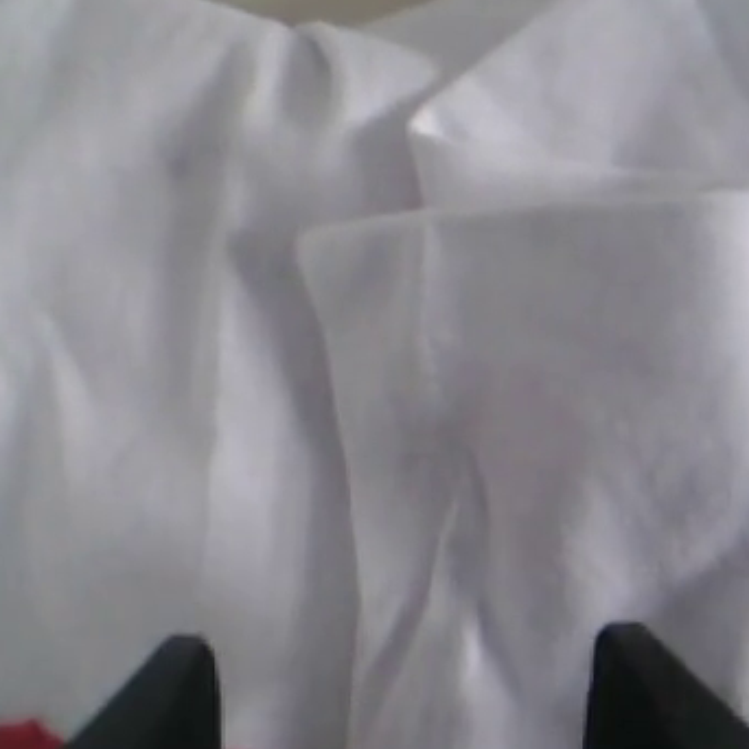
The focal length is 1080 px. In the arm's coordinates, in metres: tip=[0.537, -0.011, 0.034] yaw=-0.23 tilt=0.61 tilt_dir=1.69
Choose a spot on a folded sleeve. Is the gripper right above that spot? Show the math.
Folded sleeve: at (583, 377)
Spot straight below the gripper: (437, 698)
Gap right in the picture ≈ 0.021 m
Gap up in the picture ≈ 0.043 m
Picture right, in the arm's axes = (cos(yaw), sin(yaw)) = (cos(-0.23), sin(-0.23)) = (0.974, -0.228)
Picture up, in the arm's axes = (-sin(yaw), cos(yaw)) = (0.228, 0.974)
Move = gap right × picture right + gap up × picture up = 0.021 × (0.974, -0.228) + 0.043 × (0.228, 0.974) = (0.030, 0.037) m
New position = tip + move = (0.537, -0.011) + (0.030, 0.037) = (0.567, 0.026) m
Length of the move = √(0.030² + 0.037²) = 0.048 m
Lined up (within 0.02 m)? 0.048 ≥ 0.02, so no
